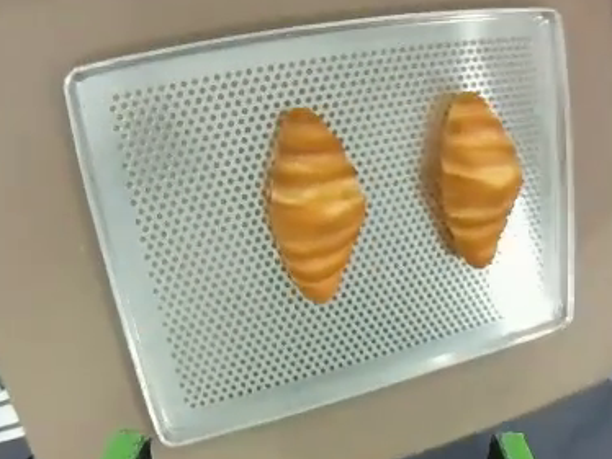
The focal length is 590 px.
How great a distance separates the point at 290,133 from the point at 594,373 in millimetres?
439

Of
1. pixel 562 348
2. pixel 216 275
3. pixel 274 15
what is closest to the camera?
pixel 274 15

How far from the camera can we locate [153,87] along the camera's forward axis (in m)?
0.407

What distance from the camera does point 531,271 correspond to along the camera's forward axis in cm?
53.2

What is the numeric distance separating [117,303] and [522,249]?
0.356 meters

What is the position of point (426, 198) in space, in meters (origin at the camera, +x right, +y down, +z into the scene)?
(0.099, -0.026, 0.484)

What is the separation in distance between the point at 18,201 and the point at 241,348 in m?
0.210

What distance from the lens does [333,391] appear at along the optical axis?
1.634 feet

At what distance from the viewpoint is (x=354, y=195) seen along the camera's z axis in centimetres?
42.3

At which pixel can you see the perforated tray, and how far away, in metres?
[190,347], 0.459 metres

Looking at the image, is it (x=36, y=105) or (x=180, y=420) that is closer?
(x=36, y=105)

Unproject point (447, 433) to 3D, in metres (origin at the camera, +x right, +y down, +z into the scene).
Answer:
(0.141, 0.202, 0.554)

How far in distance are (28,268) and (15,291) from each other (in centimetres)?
2.2

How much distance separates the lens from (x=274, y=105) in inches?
17.12

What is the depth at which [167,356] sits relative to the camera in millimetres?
456

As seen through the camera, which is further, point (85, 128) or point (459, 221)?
point (459, 221)

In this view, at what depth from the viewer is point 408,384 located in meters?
0.524

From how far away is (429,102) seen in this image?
465mm
